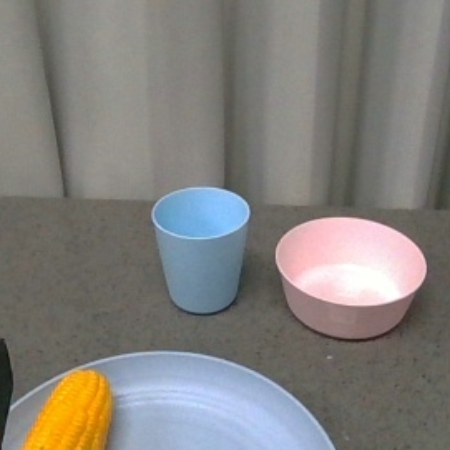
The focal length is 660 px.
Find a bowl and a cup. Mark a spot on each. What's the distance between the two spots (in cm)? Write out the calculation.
Bowl: pixel (354, 273), depth ≈ 57.6 cm
Cup: pixel (200, 223), depth ≈ 56.1 cm
Offset in the image plane ≈ 14.1 cm
Depth offset = 57.6 − 56.1 = 1.5 cm
Straight-line distance = √(offset in the image plane² + depth offset²) = √(14.1² + 1.5²) = 14.2 cm
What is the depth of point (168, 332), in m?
0.522
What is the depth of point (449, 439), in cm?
42.8
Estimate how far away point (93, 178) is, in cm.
70.8
